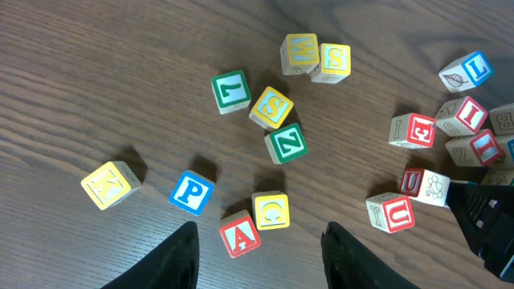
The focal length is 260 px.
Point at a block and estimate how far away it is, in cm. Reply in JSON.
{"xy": [111, 183], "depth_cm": 21.6}
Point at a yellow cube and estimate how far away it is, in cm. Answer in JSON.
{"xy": [270, 201], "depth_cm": 23.4}
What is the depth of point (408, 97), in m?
0.29
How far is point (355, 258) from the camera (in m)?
0.07
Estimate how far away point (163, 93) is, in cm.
25.7
